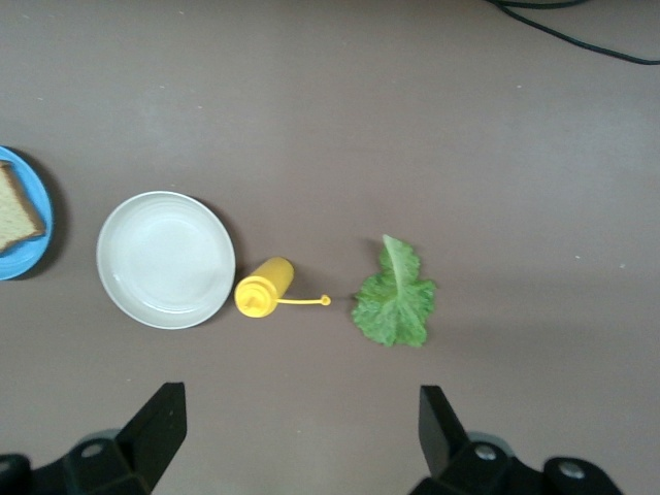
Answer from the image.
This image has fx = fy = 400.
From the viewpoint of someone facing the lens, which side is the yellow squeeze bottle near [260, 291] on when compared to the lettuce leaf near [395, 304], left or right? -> right
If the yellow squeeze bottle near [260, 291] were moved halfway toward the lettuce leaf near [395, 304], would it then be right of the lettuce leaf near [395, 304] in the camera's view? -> no
